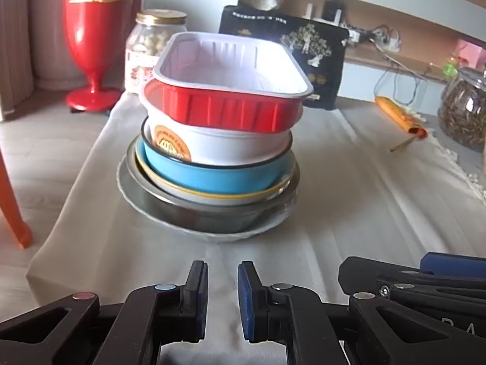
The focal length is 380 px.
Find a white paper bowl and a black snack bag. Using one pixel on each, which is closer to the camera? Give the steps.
White paper bowl: at (206, 146), depth ≈ 29.0 cm
Black snack bag: at (317, 44), depth ≈ 64.3 cm
Depths: 29.0 < 64.3
Closer to the camera: white paper bowl
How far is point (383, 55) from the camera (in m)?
1.95
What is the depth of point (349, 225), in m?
0.41
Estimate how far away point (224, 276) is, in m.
0.33
